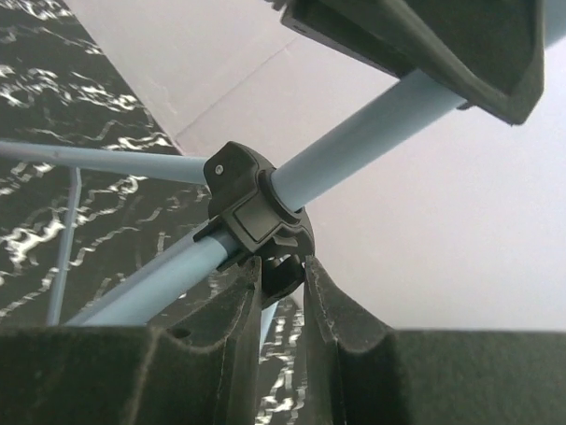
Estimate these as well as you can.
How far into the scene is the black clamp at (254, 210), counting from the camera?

About 13.7 centimeters.

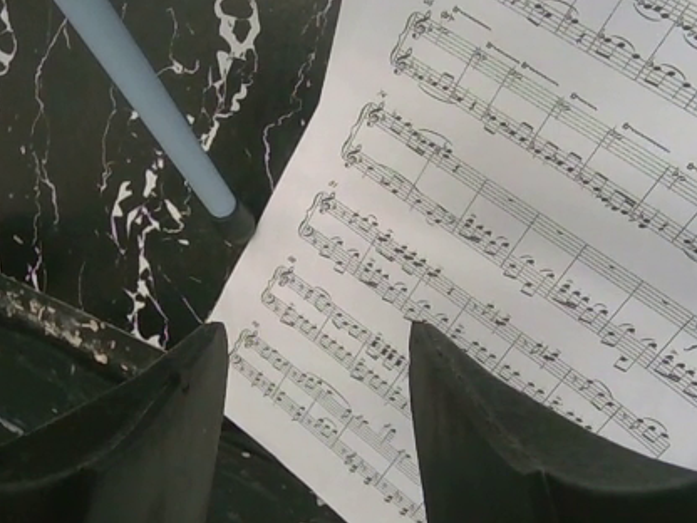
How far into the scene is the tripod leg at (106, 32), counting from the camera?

About 19.2 centimeters.

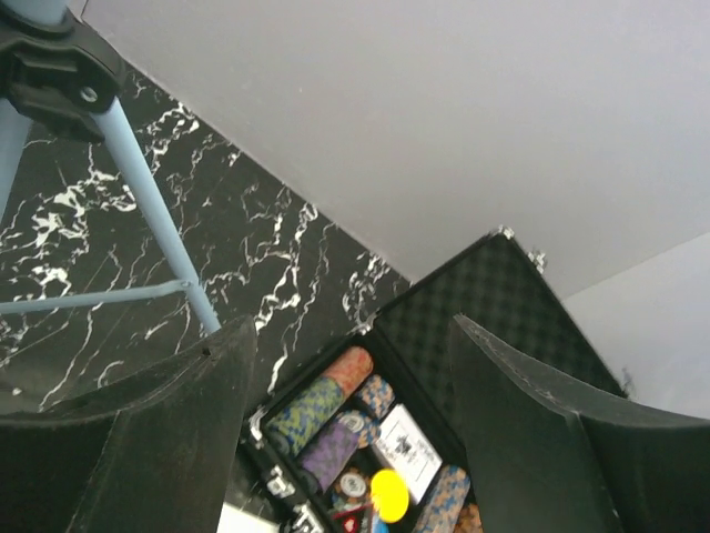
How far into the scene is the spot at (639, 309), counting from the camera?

About 61.1 centimeters.

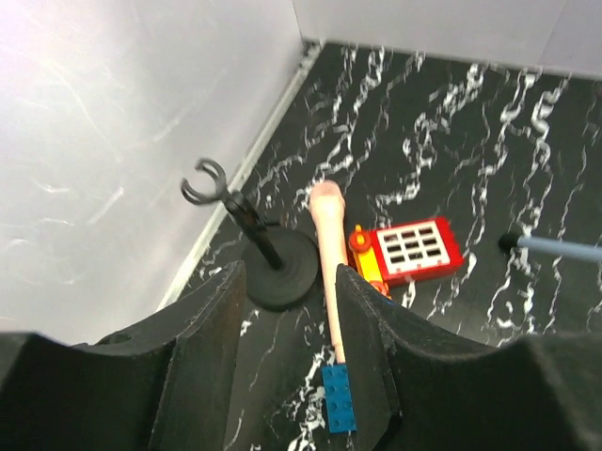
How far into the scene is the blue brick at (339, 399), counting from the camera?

About 38.4 centimeters.

